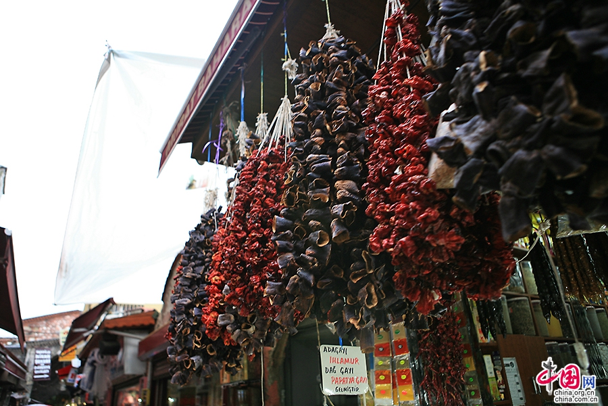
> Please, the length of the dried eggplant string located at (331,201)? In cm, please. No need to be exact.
93 centimeters.
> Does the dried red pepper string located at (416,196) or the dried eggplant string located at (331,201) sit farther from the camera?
The dried eggplant string.
